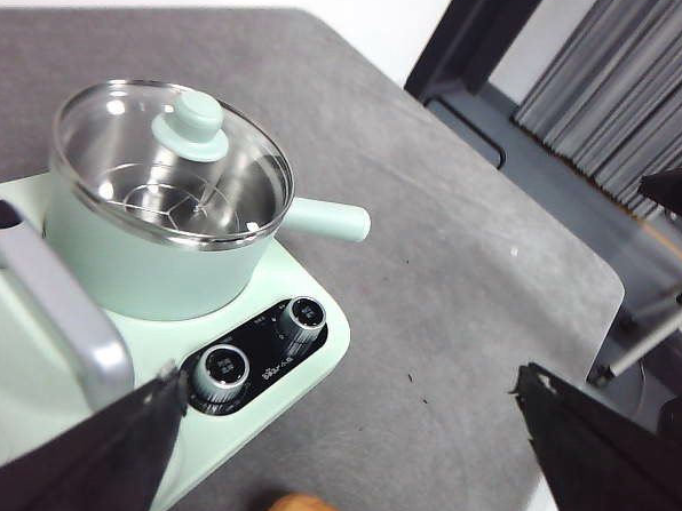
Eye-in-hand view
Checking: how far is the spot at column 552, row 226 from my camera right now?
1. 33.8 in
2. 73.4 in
1
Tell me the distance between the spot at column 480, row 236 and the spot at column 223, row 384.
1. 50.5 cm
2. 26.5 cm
1
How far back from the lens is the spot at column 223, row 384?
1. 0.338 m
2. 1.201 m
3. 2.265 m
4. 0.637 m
1
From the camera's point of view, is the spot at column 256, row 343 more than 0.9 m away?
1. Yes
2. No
2
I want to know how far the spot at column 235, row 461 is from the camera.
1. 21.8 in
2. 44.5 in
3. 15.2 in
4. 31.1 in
3
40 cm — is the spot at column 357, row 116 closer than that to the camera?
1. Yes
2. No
2
